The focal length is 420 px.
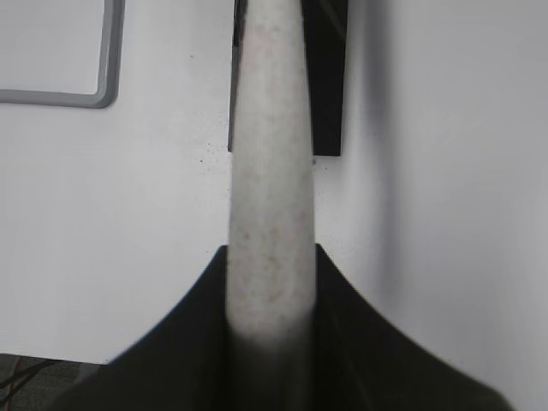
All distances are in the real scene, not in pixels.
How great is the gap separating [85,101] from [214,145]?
9.9cm

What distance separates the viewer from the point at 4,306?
12.69 inches

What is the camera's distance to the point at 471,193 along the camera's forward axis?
280 millimetres

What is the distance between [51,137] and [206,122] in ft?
0.388

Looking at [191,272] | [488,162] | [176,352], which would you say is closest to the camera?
[176,352]

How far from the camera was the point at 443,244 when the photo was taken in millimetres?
283

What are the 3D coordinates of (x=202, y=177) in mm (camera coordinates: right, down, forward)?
(-53, -9, 302)

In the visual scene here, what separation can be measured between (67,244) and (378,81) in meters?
0.254

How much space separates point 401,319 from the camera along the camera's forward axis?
0.287 metres

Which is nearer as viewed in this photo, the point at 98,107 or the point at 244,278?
the point at 244,278

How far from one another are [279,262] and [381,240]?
0.213 metres

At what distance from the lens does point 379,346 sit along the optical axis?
7.1 cm

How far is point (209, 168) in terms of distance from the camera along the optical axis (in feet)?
0.989

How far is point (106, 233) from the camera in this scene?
0.311 metres

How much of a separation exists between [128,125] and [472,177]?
0.795ft

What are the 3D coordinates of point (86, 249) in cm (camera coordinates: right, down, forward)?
(-14.1, 4.4, 31.3)

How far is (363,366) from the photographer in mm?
65

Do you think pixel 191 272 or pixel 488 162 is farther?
pixel 191 272

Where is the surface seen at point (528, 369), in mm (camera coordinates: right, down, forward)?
(166, 118, 278)

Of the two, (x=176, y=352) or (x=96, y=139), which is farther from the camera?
(x=96, y=139)

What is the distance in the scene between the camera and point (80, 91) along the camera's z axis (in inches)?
12.09

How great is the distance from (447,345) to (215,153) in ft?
0.675

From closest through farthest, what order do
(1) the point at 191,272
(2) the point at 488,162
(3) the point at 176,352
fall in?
1. (3) the point at 176,352
2. (2) the point at 488,162
3. (1) the point at 191,272
